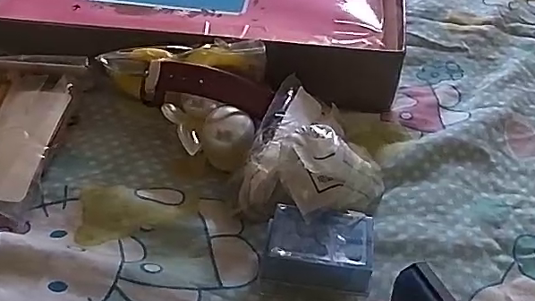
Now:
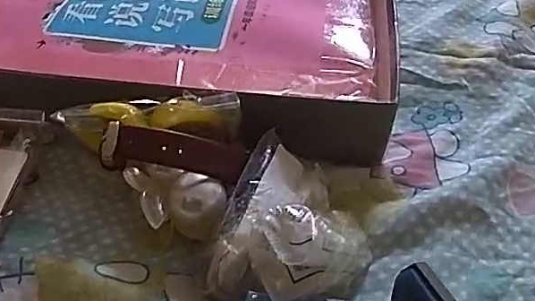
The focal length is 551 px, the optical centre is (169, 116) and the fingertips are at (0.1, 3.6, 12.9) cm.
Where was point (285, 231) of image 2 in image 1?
[311, 146]
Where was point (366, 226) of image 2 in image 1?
[378, 159]
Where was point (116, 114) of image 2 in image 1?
[155, 56]
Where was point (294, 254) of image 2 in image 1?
[318, 167]
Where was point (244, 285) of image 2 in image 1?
[273, 202]
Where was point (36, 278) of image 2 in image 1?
[80, 202]
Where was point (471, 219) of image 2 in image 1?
[473, 158]
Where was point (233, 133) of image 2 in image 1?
[260, 76]
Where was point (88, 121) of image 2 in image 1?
[128, 63]
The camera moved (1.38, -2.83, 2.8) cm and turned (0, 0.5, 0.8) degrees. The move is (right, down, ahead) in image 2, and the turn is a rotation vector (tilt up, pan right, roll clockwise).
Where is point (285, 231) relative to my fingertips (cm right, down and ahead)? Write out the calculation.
Same point in image 1: (311, 146)
Lens distortion: small
With the camera's turn undone = (311, 146) rotated by (0, -0.5, -0.8) degrees = (306, 144)
Disparity in y = 144 − 231 = -87 px
Pixels from centre = 144 − 116 = 28 px
Depth = (focal length × move down − pixels from centre × move ahead) / disparity = (551 × (-2.83) − 28 × 2.8) / (-87) = (-1559.33 − 78.4) / (-87) = -1637.73 / (-87) = 18.8 cm
Right of the camera ≈ 4.1 cm
Down from the camera ≈ 4.1 cm
Offset = (right, down, depth) − fingertips = (4.1, 4.1, 18.8) − (0.1, 3.6, 12.9) = (4.0, 0.5, 5.9) cm
Between the fingers? no
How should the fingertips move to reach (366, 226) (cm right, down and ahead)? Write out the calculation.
Same point in image 1: (378, 159)
Lens distortion: noticeable, but triangulation still works here
With the camera's turn undone = (378, 159) rotated by (0, -0.5, -0.8) degrees = (373, 156)
Disparity in y = 156 − 226 = -70 px
Pixels from centre = 156 − 116 = 40 px
Depth = (focal length × move down − pixels from centre × move ahead) / disparity = (551 × (-2.83) − 40 × 2.8) / (-70) = (-1559.33 − 112) / (-70) = -1671.33 / (-70) = 23.9 cm
Right of the camera ≈ 9.1 cm
Down from the camera ≈ 5.0 cm
Offset = (right, down, depth) − fingertips = (9.1, 5.0, 23.9) − (0.1, 3.6, 12.9) = (9.0, 1.4, 11.0) cm
Between the fingers? no
